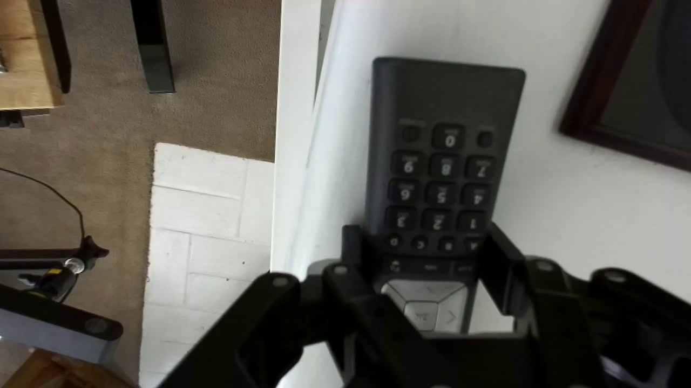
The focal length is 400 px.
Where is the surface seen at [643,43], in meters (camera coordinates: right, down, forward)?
(0.106, -0.055, 0.142)

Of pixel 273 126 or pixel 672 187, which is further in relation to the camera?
pixel 273 126

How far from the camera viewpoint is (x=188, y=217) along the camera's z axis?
4.759 feet

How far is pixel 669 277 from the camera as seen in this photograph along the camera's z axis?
0.191 meters

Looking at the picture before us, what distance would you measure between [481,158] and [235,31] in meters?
1.316

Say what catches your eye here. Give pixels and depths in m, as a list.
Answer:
- remote (442,180): 0.136 m
- smooth white ledge (561,215): 0.176 m

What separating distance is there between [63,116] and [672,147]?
1567mm

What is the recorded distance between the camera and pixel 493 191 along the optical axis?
13.9cm

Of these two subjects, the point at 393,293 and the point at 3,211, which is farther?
the point at 3,211

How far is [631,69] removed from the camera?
144 millimetres

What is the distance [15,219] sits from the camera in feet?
4.575

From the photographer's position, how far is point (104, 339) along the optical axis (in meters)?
0.387

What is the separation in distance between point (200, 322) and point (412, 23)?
5.513 feet

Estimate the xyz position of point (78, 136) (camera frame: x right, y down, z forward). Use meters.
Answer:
(-0.895, -0.203, 1.314)

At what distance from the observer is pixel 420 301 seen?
0.149m

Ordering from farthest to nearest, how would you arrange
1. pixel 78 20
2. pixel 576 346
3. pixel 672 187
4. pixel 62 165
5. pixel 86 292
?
pixel 86 292 → pixel 62 165 → pixel 78 20 → pixel 672 187 → pixel 576 346

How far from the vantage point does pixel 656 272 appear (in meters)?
0.190

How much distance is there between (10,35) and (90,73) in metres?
0.774
